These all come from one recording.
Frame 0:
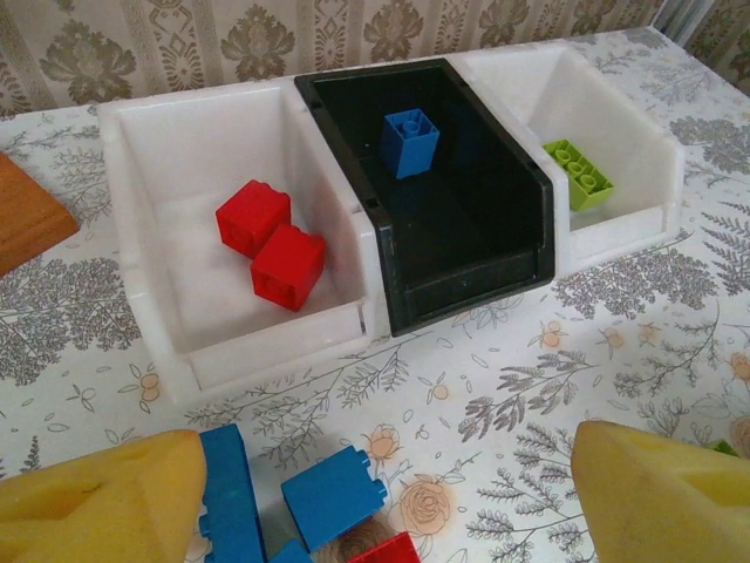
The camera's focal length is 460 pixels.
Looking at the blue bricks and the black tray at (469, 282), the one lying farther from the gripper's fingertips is the black tray.
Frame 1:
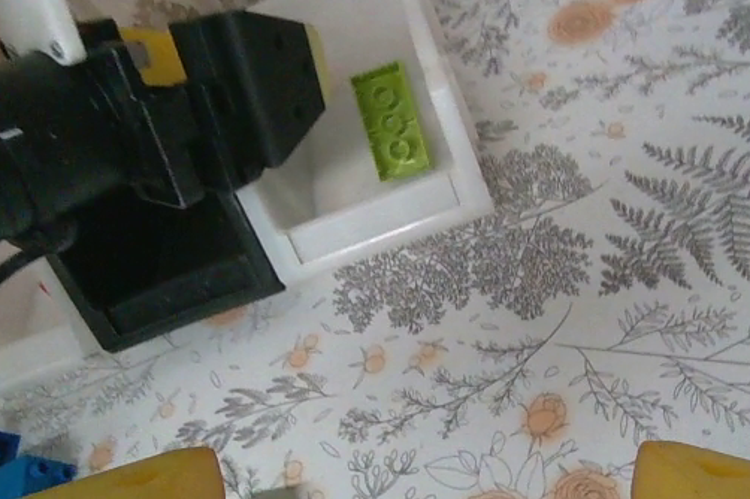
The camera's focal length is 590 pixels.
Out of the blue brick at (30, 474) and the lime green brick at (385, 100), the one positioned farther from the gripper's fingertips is the blue brick.
